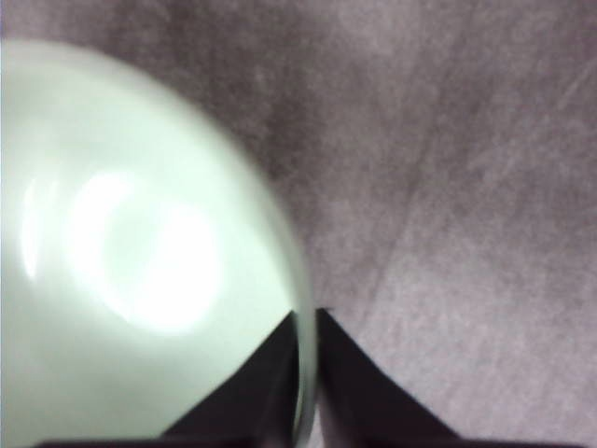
Work out how far point (323,198) is from the camera's viewpoint. A rough figure will do. Say it as you would aloud. Fourteen centimetres.
How far off is point (354,115) from point (323,198)? A rough figure will do. Say it as you would aloud. Three centimetres.
How far apart are point (256,92) and point (226,137) in real space, point to point? A rough figure will do. Say it as you would aloud. Two centimetres.
Between point (572,109) and point (9,420), what's the distance? A rough figure will do. Say it as you would aloud. Twenty centimetres.
If I'm looking through this camera, how far away is point (9,420)? A rough figure will do. Say it as you would aloud. Fourteen centimetres.
For my depth test, please say which of point (572,109) and point (226,137) is the farther object. Point (226,137).
